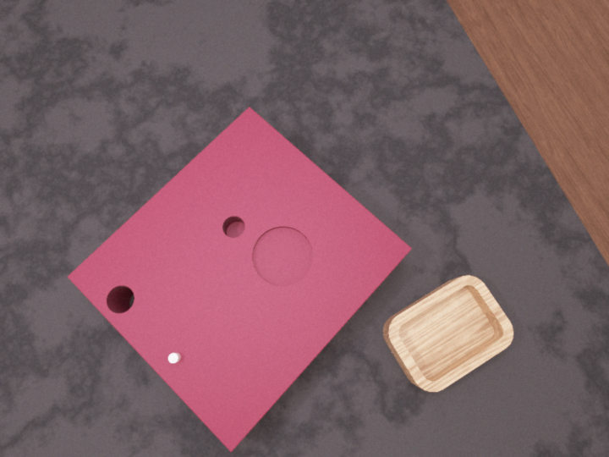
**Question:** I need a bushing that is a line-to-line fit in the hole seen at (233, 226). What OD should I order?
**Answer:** 1.9 cm

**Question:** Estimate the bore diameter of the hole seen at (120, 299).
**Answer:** 2.3 cm

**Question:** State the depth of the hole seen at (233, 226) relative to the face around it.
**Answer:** 2.0 cm

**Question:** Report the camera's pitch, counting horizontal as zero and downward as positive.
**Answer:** 76 degrees

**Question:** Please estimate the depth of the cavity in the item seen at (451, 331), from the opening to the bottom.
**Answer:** 1.8 cm

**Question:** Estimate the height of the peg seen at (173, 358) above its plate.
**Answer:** 0.7 cm

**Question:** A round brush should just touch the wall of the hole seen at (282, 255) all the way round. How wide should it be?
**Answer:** 5.1 cm

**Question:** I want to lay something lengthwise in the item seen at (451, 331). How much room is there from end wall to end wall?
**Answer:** 8.1 cm

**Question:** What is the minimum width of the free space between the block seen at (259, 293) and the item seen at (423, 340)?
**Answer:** 2.9 cm

